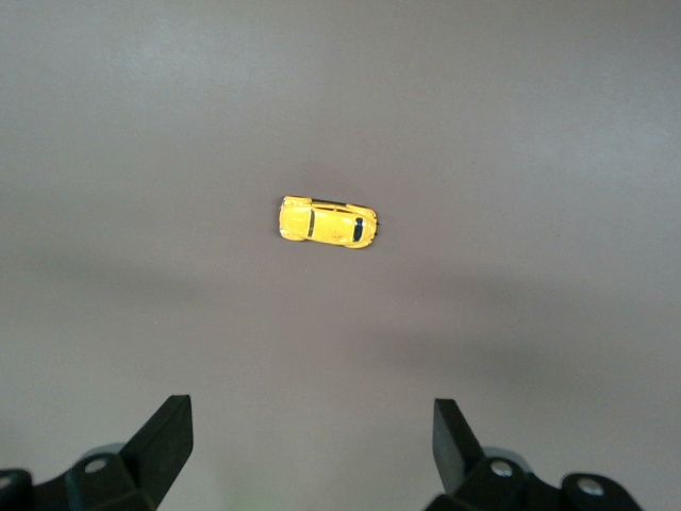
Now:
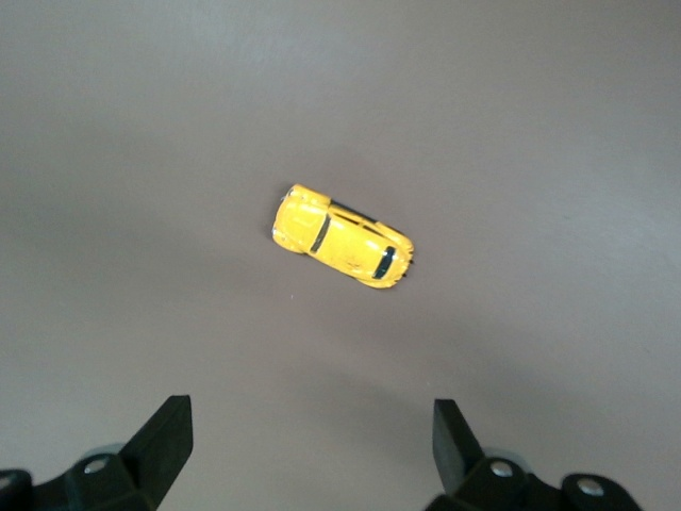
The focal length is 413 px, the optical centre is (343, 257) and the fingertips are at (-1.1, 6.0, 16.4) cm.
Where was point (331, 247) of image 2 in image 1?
[320, 230]
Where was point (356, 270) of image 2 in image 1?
[342, 240]
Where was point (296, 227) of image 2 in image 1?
[294, 224]
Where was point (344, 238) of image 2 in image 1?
[327, 222]
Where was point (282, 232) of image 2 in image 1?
[286, 230]
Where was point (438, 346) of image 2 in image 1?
[414, 277]
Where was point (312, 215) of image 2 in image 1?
[302, 213]
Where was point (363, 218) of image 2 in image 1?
[335, 205]
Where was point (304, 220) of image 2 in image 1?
[298, 218]
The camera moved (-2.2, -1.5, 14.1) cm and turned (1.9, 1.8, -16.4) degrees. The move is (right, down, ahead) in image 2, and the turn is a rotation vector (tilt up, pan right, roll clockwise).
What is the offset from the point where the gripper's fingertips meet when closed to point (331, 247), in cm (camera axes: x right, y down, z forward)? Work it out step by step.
Same point in image 1: (320, 230)
Lens distortion: small
Corrected for the turn = (320, 230) rotated by (-1.9, -1.8, 16.4) degrees = (314, 236)
Disparity in x = 314 − 331 = -17 px
Pixels from centre = 314 − 343 = -29 px
Depth = (focal length × move right − pixels from centre × move ahead) ÷ disparity = (413 × (-2.2) − (-29) × 14.1) ÷ (-17) = (-908.6 − (-408.9)) ÷ (-17) = -499.7 ÷ (-17) = 29.4 cm
Right of the camera = (x − centre x) × depth ÷ focal length = (331 − 343) × 29.4 ÷ 413 = -0.9 cm
Down from the camera = (y − centre y) × depth ÷ focal length = (247 − 257) × 29.4 ÷ 413 = -0.7 cm
Offset = (right, down, depth) − fingertips = (-0.9, -0.7, 29.4) − (-1.1, 6.0, 16.4) = (0.2, -6.7, 13.0) cm
Would the fingertips close on that exact spot? no
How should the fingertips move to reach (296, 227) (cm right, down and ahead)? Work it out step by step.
Same point in image 1: (294, 224)
Lens distortion: small
Corrected for the turn = (294, 224) rotated by (-1.9, -1.8, 16.4) degrees = (291, 223)
Disparity in x = 291 − 296 = -5 px, too small to triangulate
Depth by eye ≈ 29.5 cm
Right of the camera = (x − centre x) × depth ÷ focal length = (296 − 343) × 29.5 ÷ 413 = -3.4 cm
Down from the camera = (y − centre y) × depth ÷ focal length = (227 − 257) × 29.5 ÷ 413 = -2.1 cm
Offset = (right, down, depth) − fingertips = (-3.4, -2.1, 29.5) − (-1.1, 6.0, 16.4) = (-2.3, -8.1, 13.1) cm
Would the fingertips close on that exact spot? no
